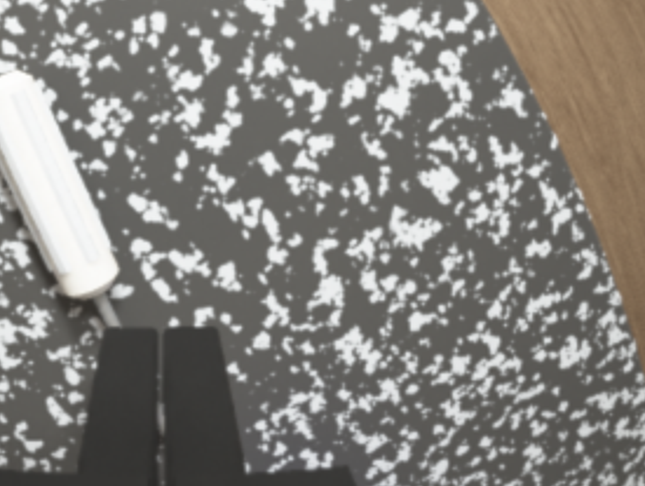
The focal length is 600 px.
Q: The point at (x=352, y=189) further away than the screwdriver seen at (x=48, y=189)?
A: Yes.
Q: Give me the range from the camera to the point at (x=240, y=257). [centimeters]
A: It's about 17.0 cm away.
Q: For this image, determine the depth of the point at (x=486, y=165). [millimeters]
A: Roughly 180 mm.
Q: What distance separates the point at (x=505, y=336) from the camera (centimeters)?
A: Close to 20.3 cm.
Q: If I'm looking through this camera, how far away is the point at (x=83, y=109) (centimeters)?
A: It's roughly 14.6 cm from the lens.
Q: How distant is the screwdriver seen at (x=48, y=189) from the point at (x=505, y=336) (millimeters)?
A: About 155 mm.
